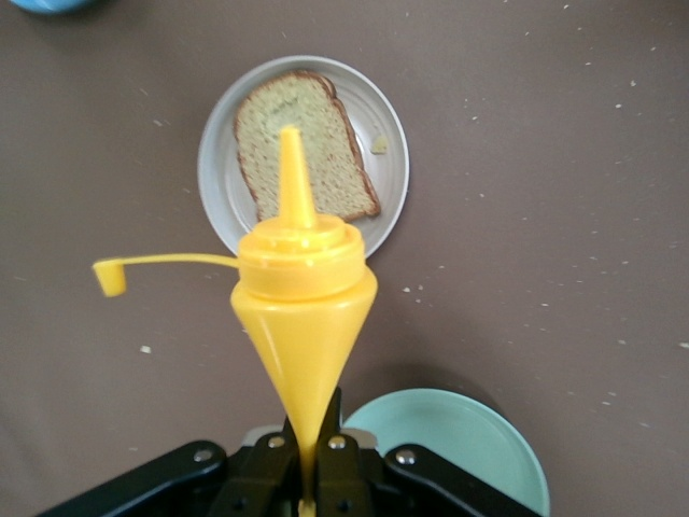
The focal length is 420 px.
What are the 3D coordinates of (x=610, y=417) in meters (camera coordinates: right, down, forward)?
(0.227, 0.135, 0.356)

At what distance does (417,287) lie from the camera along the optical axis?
0.384m

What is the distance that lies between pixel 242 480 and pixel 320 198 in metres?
0.300

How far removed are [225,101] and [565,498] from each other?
474mm

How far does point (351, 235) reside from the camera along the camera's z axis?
12.0 centimetres

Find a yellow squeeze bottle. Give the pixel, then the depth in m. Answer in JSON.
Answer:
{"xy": [304, 291], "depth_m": 0.112}

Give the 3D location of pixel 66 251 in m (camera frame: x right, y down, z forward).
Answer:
(-0.322, -0.010, 0.473)

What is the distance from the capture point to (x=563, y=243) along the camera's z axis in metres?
0.352

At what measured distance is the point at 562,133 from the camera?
34.4 centimetres

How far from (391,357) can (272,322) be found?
0.298 metres

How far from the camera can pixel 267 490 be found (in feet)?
0.296

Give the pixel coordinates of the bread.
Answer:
(309, 144)

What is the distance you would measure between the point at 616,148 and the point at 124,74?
475 mm

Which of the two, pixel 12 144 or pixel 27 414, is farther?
pixel 27 414

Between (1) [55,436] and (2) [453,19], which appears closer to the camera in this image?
(2) [453,19]

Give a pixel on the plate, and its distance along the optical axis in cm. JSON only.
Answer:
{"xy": [389, 182], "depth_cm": 36.8}

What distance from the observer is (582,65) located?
13.21 inches

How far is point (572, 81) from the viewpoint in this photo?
13.33 inches

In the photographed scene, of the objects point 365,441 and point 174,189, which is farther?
point 174,189

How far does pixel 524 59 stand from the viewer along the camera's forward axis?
1.132 feet
